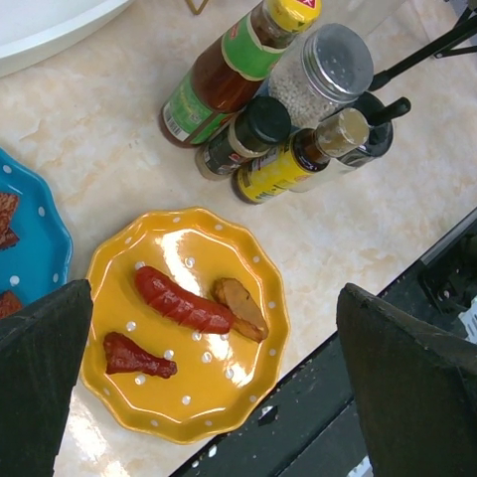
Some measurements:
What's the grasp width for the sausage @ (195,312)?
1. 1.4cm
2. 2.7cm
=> 2
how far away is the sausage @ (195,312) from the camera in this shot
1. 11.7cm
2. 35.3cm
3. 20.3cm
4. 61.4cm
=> 2
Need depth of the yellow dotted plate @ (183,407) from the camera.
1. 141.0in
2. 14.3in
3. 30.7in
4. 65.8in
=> 2
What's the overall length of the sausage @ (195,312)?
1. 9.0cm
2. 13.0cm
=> 1
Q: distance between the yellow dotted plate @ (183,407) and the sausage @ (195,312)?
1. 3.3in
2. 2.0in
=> 1
